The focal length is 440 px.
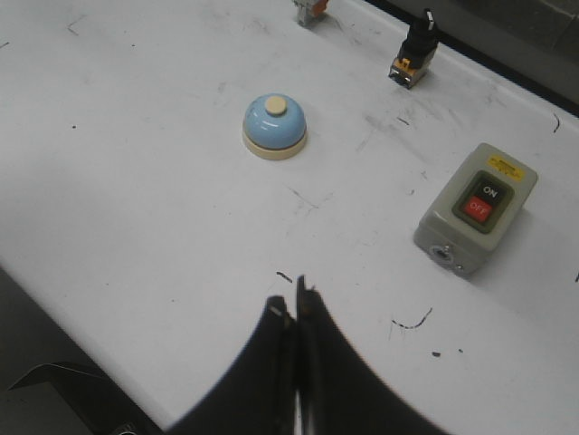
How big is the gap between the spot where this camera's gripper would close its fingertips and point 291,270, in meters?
0.252

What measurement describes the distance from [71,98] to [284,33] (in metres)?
0.238

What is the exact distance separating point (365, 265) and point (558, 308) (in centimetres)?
16.0

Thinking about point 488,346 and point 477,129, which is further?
point 477,129

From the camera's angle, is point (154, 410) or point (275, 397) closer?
point (275, 397)

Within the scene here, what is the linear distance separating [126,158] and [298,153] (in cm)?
16.0

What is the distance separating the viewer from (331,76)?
482 mm

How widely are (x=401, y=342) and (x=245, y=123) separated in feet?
0.757

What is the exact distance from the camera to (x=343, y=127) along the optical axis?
1.469ft

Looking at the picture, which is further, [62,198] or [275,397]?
[62,198]

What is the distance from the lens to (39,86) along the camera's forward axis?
44.4cm

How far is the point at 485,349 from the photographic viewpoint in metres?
0.346

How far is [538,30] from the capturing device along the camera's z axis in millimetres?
435

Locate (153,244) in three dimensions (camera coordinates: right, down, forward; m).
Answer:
(-0.110, 0.031, 0.370)

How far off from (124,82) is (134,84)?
1.0 centimetres

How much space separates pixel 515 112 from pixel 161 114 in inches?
14.39

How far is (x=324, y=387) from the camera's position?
0.238 ft

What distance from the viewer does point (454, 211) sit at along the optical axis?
344mm

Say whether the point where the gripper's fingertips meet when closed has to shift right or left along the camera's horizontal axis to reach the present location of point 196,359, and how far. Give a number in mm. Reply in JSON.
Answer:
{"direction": "left", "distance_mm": 69}

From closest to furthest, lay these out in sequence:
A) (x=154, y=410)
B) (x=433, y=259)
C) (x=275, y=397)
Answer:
(x=275, y=397) < (x=154, y=410) < (x=433, y=259)

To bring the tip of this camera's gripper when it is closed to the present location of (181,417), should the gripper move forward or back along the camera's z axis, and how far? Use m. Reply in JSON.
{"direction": "forward", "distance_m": 0.190}

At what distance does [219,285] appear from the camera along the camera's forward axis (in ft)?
1.169

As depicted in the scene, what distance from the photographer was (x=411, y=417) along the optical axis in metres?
0.064

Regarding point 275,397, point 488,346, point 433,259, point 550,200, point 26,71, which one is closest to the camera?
point 275,397

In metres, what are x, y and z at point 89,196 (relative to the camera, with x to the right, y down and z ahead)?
(-0.171, -0.009, 0.387)

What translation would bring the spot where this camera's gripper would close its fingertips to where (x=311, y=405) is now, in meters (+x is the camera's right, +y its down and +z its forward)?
(0.001, 0.000, -0.043)

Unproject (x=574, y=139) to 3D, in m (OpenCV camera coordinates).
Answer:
(0.295, -0.069, 0.461)
